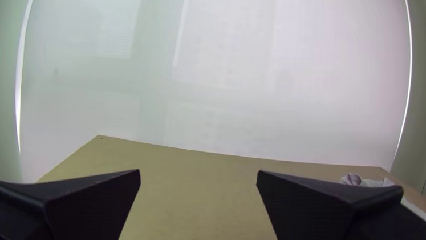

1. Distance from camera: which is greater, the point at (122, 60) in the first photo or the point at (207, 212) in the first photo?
point at (122, 60) in the first photo
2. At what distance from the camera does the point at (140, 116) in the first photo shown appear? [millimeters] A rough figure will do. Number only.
547
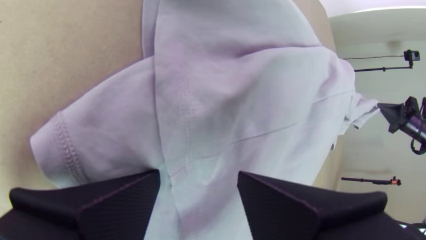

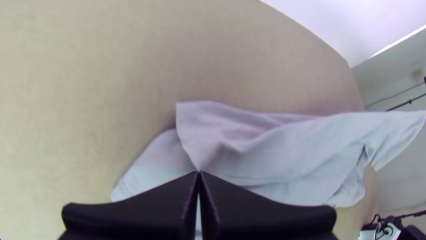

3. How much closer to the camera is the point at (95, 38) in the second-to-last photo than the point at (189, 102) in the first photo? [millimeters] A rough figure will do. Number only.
475
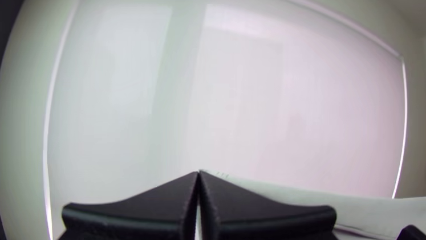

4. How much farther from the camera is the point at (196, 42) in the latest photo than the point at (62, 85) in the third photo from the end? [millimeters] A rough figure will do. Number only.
605
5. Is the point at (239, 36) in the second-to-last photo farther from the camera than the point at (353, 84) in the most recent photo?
No
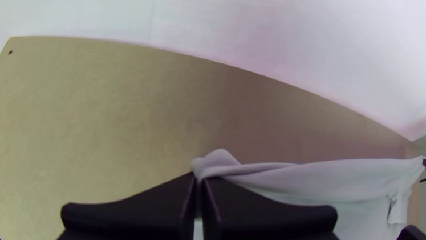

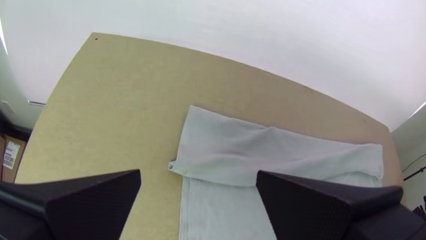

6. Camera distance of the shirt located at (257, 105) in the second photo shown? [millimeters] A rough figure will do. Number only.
137
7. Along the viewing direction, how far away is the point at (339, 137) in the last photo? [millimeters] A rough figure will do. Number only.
464
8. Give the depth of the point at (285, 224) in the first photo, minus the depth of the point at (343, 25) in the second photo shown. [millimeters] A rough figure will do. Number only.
-816
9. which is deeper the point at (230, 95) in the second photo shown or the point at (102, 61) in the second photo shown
point at (230, 95) in the second photo shown
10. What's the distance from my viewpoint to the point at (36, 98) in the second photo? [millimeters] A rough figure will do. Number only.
65
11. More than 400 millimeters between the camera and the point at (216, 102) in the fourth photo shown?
Yes
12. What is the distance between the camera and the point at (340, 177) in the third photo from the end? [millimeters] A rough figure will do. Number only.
689
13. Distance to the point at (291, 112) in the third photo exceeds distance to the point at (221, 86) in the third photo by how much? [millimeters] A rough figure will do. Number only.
67
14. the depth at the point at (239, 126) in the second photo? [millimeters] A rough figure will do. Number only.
132
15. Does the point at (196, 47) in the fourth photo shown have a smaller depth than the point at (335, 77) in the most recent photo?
No
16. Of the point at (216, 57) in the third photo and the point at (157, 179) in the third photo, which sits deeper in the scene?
point at (216, 57) in the third photo
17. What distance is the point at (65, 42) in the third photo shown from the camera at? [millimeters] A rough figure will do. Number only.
162
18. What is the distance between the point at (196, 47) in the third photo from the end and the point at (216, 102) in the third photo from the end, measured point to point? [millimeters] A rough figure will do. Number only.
214
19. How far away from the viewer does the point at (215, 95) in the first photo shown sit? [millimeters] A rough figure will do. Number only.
567
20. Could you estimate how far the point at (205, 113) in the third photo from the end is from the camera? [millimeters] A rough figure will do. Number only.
673
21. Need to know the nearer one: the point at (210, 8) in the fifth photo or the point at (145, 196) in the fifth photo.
point at (145, 196) in the fifth photo
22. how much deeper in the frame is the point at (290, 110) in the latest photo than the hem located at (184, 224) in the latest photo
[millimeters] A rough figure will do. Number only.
200
